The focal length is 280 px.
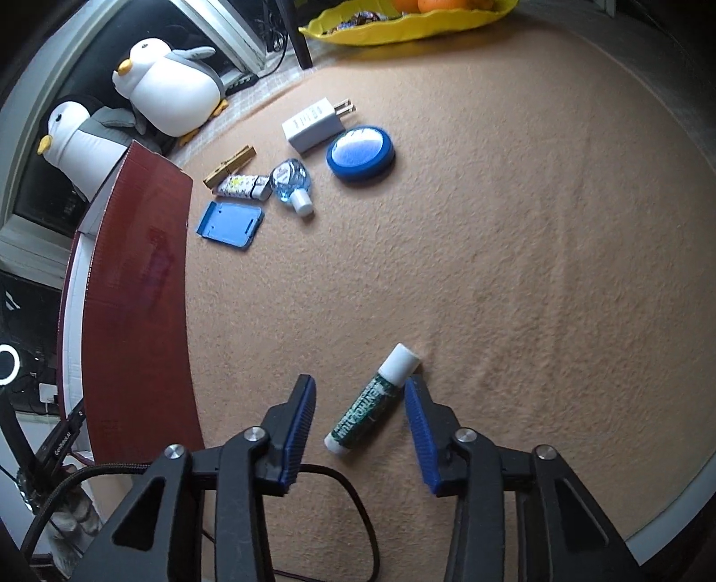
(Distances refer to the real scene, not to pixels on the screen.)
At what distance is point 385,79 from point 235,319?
0.868 feet

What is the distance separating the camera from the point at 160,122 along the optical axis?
26.3 cm

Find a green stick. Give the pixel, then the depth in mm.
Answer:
[373,401], 138 mm

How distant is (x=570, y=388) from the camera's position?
114 millimetres

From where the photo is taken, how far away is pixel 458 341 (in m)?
0.14

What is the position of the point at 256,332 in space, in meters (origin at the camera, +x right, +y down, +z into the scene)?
(-0.074, 0.015, 0.188)

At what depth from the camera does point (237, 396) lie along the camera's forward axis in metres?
0.18

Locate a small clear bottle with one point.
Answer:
(290,183)

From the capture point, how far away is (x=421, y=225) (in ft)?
0.53

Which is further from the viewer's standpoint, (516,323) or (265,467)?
(516,323)

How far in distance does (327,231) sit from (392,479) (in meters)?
0.16

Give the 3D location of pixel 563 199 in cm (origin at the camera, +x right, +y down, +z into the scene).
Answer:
(13.2, -7.2, 13.2)

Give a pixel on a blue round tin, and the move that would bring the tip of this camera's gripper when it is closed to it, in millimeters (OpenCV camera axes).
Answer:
[360, 154], offset (0, -147, 43)

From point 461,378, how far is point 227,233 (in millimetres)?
213

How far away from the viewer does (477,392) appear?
133 millimetres

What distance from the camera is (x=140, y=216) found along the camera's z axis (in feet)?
0.61

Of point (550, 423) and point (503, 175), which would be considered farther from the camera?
point (503, 175)

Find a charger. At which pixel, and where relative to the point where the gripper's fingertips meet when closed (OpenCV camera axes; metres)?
[315, 120], offset (-0.037, -0.192, 0.055)

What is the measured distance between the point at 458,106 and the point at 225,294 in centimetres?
24.6

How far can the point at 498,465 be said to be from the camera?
0.06m

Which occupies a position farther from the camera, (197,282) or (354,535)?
(197,282)
